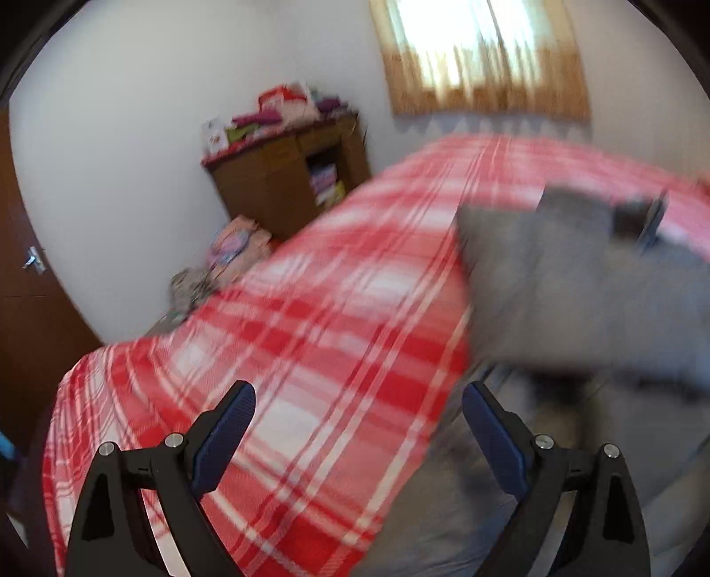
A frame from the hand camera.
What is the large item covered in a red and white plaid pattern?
It is a bed covered with a plaid sheet.
How far is the surface at (419,163) from where the picture was taken? Answer in cm.
67.5 cm
I need the actual distance from the brown desk at (289,177) to the surface at (413,405), not the on-screen one. Answer in cm.
159.6 cm
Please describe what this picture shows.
The picture shows a bedroom seen from between gripper fingers, with grey garments lying on a bed with a red and white plaid cover, a brown desk piled with items in the corner, a curtained window and a brown door.
The brown desk at (289,177) is it farther from camera than the surface at (413,405)? Reply YES or NO.
YES
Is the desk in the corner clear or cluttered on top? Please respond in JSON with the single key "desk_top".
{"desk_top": "cluttered"}
